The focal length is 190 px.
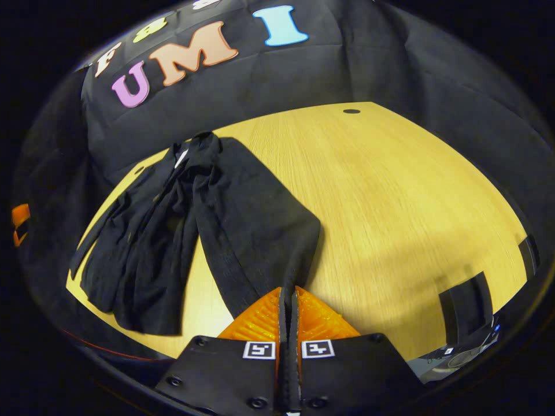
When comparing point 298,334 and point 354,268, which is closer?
point 298,334

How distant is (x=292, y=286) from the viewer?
0.145 meters

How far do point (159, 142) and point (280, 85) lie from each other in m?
0.653

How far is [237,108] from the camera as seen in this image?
0.664 m

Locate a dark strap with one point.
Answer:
(464, 306)

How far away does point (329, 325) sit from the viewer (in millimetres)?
84

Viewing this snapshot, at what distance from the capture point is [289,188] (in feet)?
0.873

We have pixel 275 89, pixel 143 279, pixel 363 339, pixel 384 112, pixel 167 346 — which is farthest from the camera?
pixel 275 89

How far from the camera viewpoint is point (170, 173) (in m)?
0.409

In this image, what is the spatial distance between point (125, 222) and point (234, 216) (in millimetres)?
288

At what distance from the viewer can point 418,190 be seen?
19.9 centimetres

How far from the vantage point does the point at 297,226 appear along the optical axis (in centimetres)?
20.0

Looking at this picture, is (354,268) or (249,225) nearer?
(354,268)

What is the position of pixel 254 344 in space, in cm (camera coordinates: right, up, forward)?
(-1.1, -6.9, 6.4)

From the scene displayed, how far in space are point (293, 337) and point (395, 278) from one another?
11.4 cm

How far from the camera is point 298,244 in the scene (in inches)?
7.11

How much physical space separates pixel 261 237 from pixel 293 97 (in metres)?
0.660

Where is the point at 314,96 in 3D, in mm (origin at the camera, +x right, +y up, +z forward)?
(131, 479, 593)
